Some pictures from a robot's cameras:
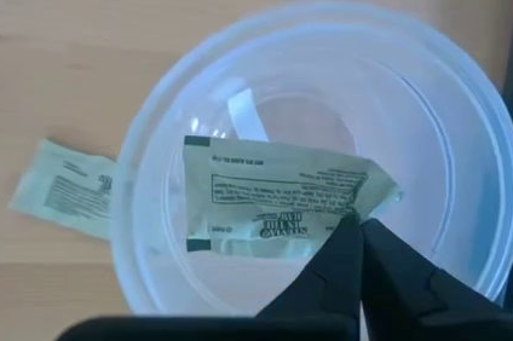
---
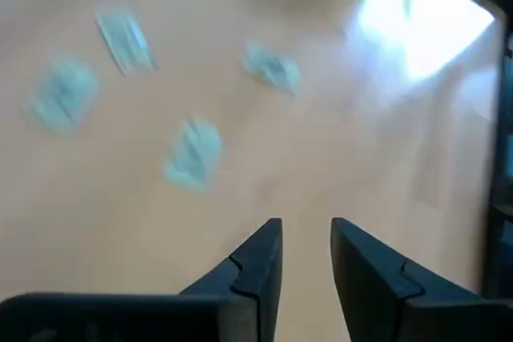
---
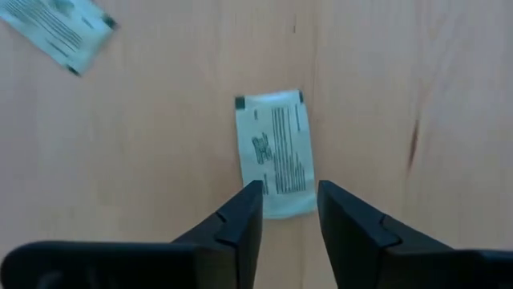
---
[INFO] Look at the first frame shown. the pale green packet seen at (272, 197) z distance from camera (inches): 4.0
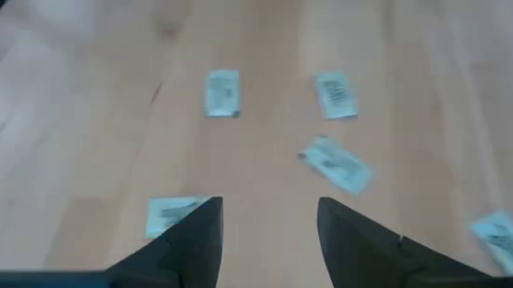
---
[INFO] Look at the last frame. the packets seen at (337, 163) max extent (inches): 2.5
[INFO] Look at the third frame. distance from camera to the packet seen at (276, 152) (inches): 5.0
